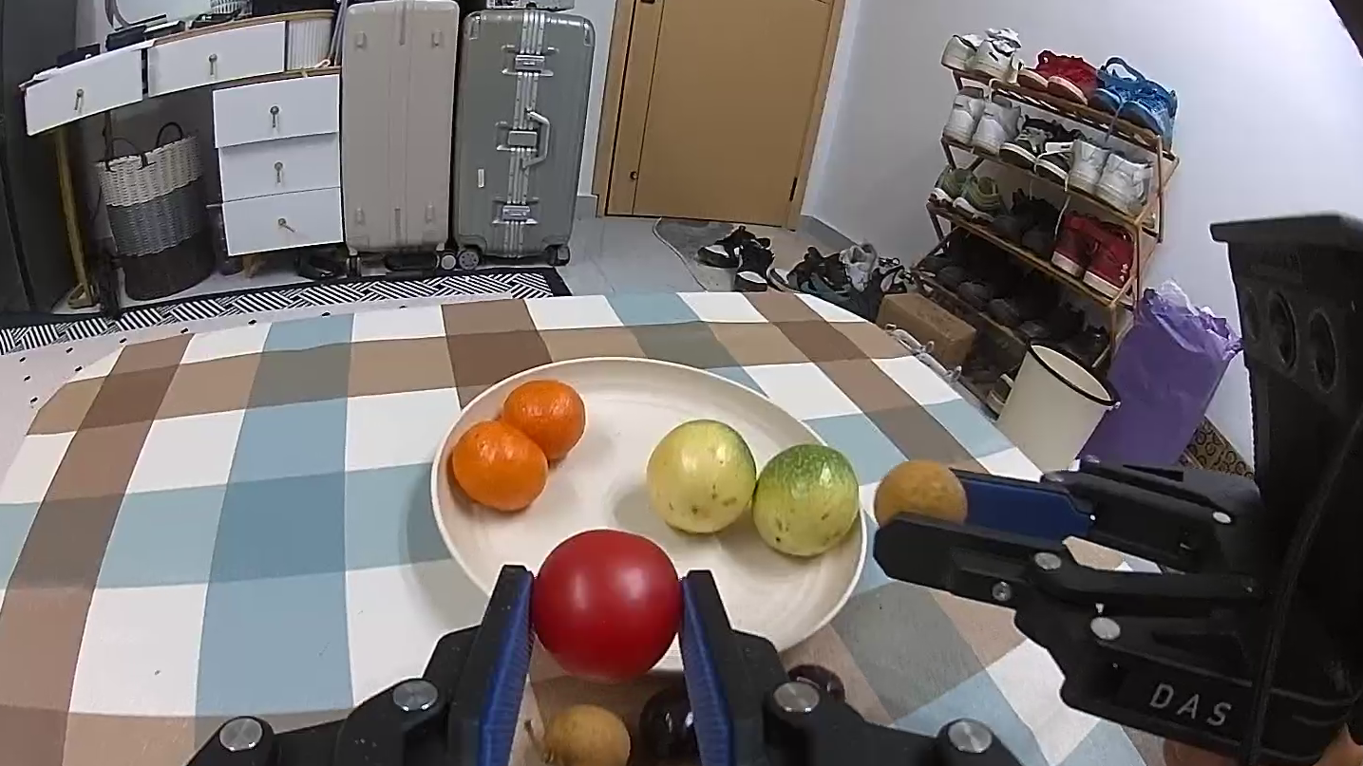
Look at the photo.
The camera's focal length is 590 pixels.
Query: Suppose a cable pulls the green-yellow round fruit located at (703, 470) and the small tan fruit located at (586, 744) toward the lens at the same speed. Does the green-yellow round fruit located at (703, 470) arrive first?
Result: no
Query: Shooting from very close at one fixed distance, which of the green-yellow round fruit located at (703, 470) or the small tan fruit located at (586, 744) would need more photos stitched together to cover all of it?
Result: the green-yellow round fruit
